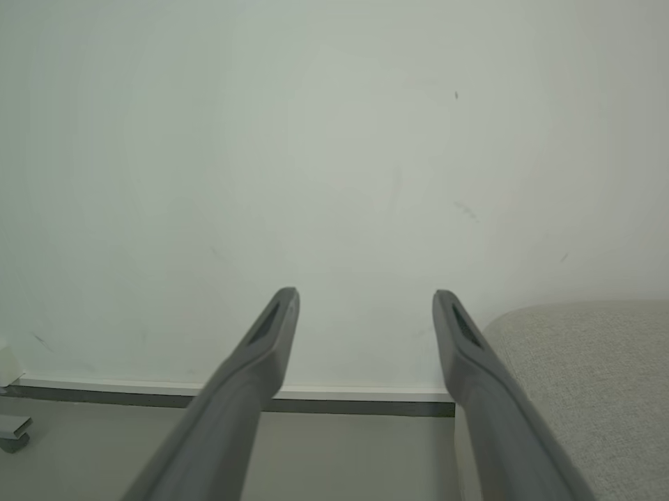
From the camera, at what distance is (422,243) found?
541 millimetres

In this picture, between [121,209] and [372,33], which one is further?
[121,209]

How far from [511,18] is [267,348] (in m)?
0.512

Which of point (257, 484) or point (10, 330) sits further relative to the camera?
point (10, 330)

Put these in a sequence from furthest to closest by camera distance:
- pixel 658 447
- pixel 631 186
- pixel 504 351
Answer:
pixel 631 186 → pixel 504 351 → pixel 658 447

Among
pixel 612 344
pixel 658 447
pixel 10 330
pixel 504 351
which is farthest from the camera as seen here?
pixel 10 330

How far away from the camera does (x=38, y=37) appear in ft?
1.775

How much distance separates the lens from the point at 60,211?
644 mm

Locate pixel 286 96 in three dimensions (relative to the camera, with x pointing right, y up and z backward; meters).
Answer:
(-0.067, 0.215, -0.504)

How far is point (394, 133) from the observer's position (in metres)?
0.492

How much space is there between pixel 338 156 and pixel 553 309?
0.362 meters

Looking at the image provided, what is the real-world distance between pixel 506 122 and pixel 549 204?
5.38 inches

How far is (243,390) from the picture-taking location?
7.7cm

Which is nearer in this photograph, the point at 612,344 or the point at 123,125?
the point at 612,344

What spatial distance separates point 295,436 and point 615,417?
0.582 metres

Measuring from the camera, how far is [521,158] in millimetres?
469

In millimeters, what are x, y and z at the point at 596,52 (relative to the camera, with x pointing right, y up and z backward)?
(328, 252, -407)

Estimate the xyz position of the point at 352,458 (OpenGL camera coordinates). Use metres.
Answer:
(0.032, -0.388, -0.604)

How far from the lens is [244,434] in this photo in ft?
0.238

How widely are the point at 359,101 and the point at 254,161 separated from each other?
18.1 cm

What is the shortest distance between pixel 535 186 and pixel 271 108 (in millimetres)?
397

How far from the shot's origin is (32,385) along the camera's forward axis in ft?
2.672

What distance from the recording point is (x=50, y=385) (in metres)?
0.811
